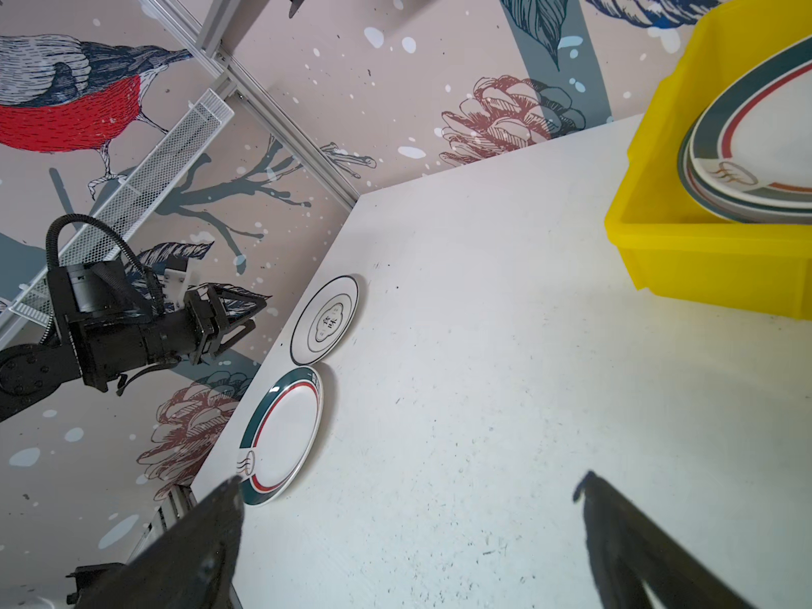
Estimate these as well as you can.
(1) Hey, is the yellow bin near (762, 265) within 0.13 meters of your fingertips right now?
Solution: No
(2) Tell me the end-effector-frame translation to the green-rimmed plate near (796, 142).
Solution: 0.277 meters right, 0.071 meters up, 0.201 meters forward
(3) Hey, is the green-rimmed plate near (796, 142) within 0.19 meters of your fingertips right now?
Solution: No
